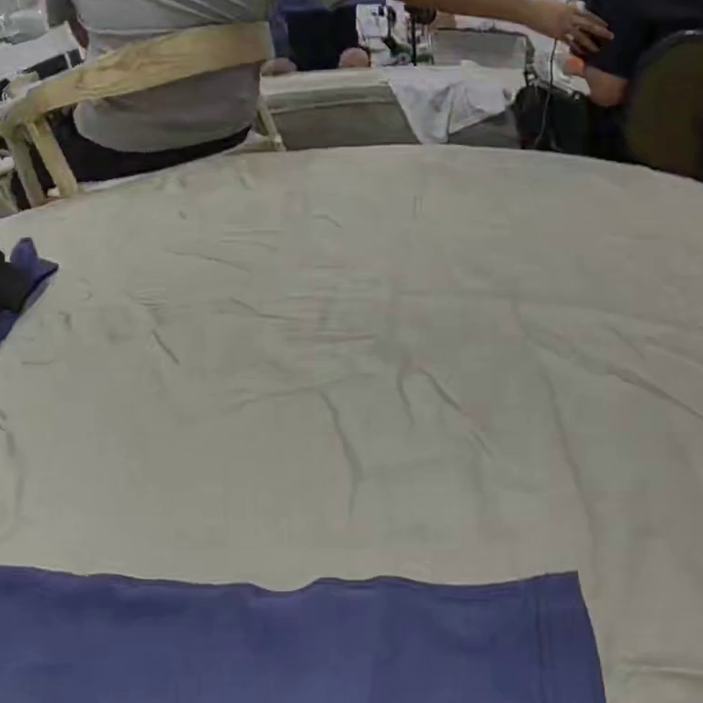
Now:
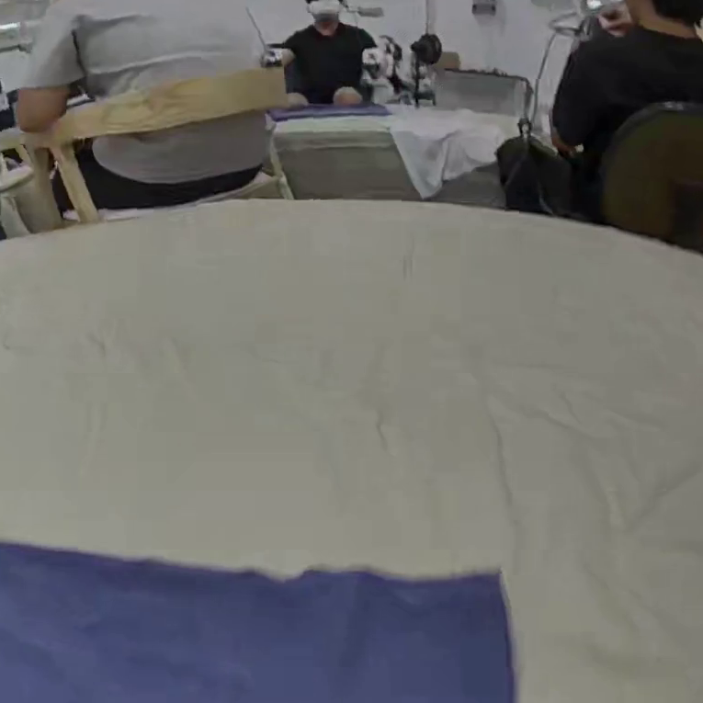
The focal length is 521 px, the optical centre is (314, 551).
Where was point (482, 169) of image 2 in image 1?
[489, 120]
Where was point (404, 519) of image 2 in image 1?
[446, 502]
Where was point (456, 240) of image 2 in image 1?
[472, 178]
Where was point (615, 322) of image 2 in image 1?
[663, 258]
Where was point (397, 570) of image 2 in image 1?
[441, 575]
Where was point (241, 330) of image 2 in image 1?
[231, 284]
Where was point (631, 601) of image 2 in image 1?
out of view
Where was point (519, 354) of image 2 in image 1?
[564, 293]
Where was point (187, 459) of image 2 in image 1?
[164, 439]
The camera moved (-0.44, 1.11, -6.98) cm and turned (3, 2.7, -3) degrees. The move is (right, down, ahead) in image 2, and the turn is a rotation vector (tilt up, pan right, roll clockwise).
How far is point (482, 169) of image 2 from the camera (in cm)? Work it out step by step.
In image 1: (489, 120)
Lens distortion: too large to triangulate
Depth by eye ≈ 132.2 cm
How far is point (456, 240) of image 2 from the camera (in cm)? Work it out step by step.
In image 1: (472, 178)
Lens distortion: too large to triangulate
Depth by eye ≈ 56.5 cm
